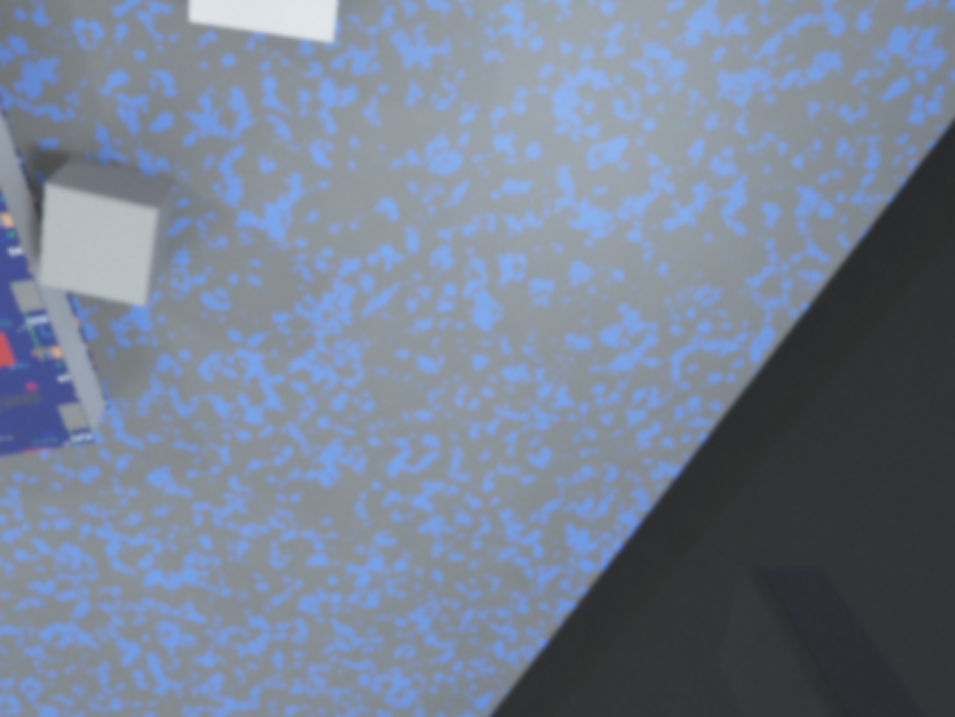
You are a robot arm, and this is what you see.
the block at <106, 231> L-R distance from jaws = Left 11cm
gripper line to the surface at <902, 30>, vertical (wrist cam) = Up 3cm
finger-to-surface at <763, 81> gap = 39cm
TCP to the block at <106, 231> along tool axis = 29cm
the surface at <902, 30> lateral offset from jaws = Right 24cm
